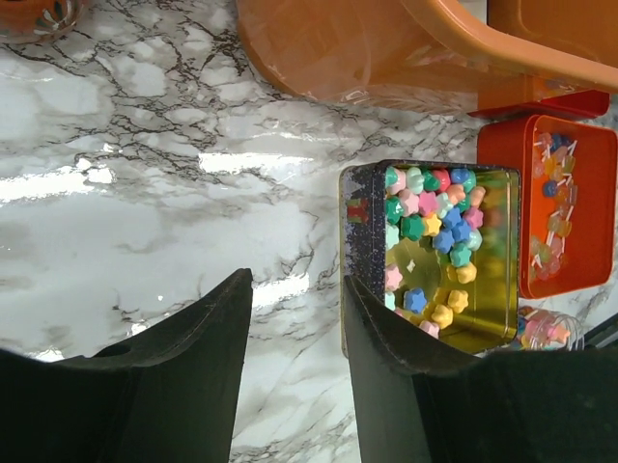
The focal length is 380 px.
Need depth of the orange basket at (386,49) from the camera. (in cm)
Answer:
17.4 cm
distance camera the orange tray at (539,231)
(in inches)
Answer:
18.5 in
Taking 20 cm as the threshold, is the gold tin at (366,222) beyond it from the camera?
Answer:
yes
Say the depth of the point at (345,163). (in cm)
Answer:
31.8 cm
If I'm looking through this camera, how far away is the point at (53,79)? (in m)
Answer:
0.213 m
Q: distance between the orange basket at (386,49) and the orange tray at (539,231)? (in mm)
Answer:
396 mm
